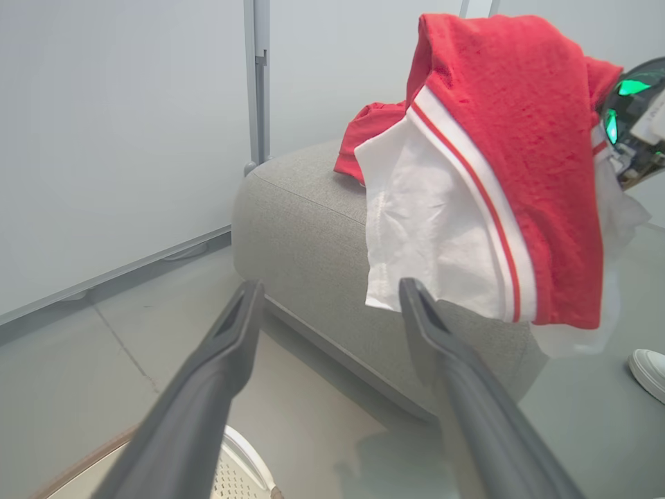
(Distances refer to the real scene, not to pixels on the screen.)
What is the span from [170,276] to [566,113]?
2.749 ft

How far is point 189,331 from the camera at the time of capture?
683 millimetres

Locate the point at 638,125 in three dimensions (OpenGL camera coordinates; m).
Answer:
(0.138, 0.056, -0.144)

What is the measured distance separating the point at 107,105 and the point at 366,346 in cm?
60.1

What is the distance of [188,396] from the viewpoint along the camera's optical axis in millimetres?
65

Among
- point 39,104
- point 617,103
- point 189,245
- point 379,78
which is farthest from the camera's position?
point 379,78

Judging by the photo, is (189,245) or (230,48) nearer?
(230,48)

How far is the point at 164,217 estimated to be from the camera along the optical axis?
768 millimetres

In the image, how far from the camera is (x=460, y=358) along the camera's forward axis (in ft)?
0.230

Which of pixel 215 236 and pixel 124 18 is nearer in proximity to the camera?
pixel 124 18

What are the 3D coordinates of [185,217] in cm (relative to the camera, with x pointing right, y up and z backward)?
(-35.4, 7.6, -81.3)

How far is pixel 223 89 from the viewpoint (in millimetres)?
740

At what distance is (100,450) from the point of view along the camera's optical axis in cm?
35.2

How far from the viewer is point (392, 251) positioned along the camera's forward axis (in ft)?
0.726

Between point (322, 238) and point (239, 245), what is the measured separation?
0.216 metres

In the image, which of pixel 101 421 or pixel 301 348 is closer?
pixel 101 421

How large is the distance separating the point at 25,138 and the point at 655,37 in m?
1.463

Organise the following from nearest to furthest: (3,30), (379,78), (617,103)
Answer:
1. (617,103)
2. (3,30)
3. (379,78)

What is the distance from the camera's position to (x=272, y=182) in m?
0.556

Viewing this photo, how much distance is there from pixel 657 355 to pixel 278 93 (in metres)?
1.027

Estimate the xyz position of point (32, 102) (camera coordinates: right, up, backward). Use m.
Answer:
(-0.462, 0.225, -0.496)

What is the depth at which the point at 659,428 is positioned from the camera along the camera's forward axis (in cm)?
57.8

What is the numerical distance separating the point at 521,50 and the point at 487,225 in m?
0.093
